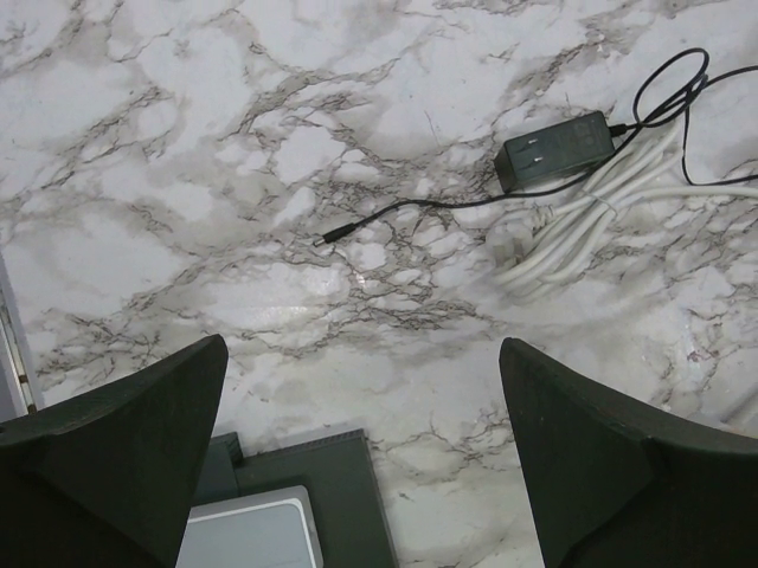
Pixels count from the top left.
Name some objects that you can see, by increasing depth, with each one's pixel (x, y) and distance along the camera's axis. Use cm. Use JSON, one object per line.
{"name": "white power cable", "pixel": [564, 240], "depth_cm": 32.4}
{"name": "black power adapter", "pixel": [571, 147], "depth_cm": 32.5}

